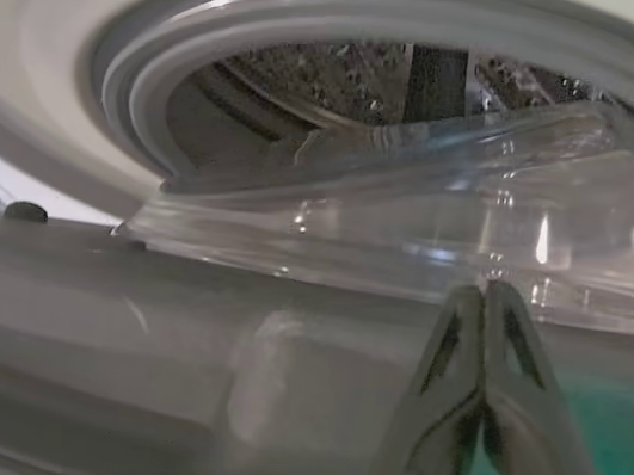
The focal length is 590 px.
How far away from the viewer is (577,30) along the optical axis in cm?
16.1

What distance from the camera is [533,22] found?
0.16 m

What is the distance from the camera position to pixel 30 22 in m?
0.23

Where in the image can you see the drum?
[276,78]

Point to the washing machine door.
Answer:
[72,338]

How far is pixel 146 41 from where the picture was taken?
22.6 centimetres

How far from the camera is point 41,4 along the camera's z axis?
0.21 meters
